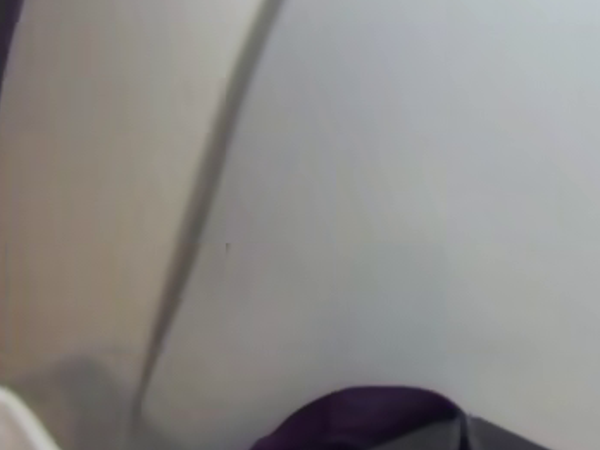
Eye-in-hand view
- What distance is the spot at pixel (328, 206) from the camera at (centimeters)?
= 55.0
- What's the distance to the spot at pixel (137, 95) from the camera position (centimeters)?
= 70.7
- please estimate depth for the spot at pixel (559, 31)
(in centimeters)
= 40.5
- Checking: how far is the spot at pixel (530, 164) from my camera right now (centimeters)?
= 43.2
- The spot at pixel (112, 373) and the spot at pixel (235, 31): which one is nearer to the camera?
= spot at pixel (235, 31)
